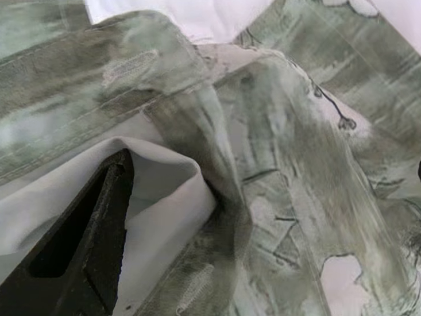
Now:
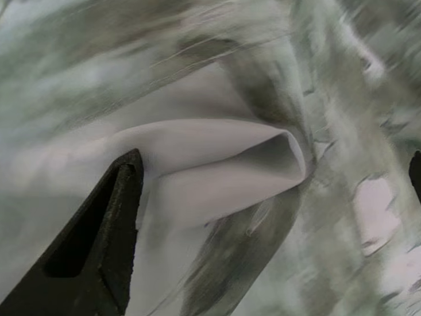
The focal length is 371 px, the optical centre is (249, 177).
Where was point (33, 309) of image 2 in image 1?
on the gripper
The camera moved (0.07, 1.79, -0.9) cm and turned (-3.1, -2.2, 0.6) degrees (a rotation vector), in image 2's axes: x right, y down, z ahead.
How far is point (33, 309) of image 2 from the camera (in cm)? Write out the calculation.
Match in image 1: it moves with the camera, so can't triangulate
Estimated depth ≈ 6.7 cm
